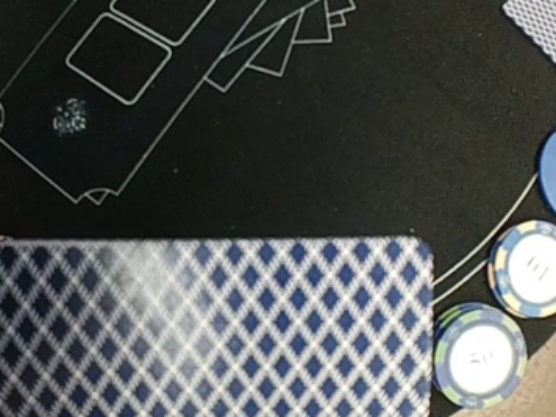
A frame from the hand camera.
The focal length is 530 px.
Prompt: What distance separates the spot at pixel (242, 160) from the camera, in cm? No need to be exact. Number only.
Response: 22

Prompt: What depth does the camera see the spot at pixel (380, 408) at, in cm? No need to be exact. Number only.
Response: 7

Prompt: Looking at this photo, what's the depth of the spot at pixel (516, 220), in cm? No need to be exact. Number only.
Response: 21

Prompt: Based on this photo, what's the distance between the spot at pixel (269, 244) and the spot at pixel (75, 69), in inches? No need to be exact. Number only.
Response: 8

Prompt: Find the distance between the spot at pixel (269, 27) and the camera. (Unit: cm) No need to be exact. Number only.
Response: 23

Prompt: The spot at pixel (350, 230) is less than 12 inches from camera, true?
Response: Yep.

